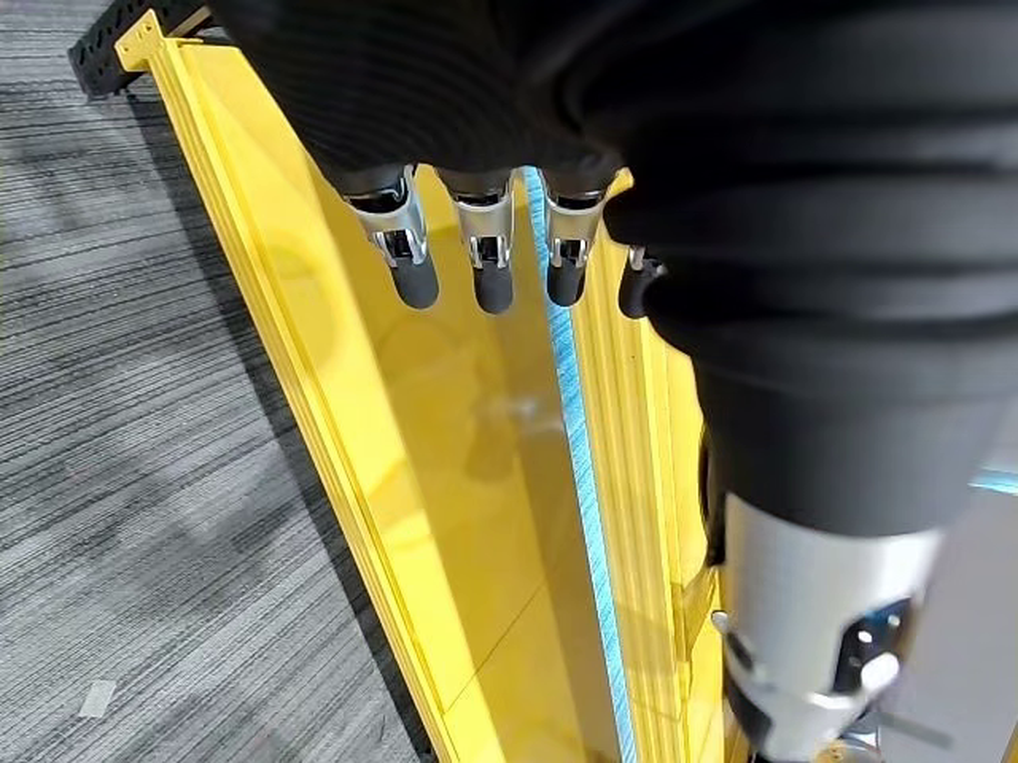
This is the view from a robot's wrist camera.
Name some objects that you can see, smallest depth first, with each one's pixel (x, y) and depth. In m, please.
yellow metal shelf: [644, 420], 0.267 m
black perforated metal bracket: [97, 69], 0.432 m
yellow metal shelf: [436, 441], 0.609 m

